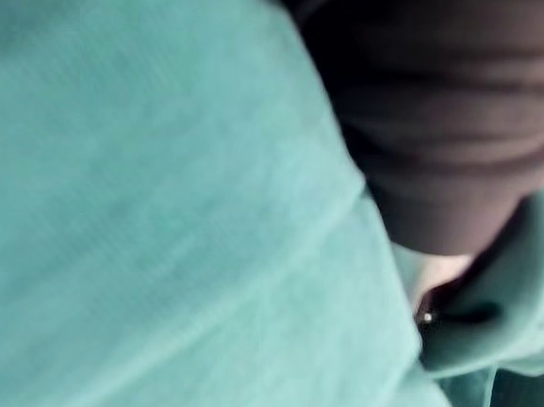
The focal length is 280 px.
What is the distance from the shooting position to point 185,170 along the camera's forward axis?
0.048m

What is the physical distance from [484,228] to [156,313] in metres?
0.091

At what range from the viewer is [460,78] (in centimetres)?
6.1

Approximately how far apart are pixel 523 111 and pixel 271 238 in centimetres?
8.2

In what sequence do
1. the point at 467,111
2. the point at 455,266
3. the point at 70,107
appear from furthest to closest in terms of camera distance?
the point at 455,266
the point at 467,111
the point at 70,107

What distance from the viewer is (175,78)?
1.78 inches

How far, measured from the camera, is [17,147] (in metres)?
0.046

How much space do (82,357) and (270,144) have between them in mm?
51

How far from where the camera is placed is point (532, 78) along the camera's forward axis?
0.076m

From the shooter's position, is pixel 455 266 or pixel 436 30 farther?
pixel 455 266

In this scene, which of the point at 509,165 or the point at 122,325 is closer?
the point at 122,325

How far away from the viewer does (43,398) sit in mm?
48

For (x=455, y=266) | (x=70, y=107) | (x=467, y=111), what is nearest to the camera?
(x=70, y=107)

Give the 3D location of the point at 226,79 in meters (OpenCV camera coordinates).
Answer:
(-0.008, -0.022, 0.051)

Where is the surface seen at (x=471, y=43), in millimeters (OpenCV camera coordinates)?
(39, -31, 57)

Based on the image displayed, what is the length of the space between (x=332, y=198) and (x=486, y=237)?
0.182 ft

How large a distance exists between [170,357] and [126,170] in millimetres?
37

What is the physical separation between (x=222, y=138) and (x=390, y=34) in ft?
0.133

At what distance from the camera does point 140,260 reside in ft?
0.171

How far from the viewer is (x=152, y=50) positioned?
44 millimetres

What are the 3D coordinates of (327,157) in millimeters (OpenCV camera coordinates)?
(12, -10, 61)

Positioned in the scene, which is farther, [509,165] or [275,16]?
[509,165]

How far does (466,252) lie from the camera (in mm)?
90
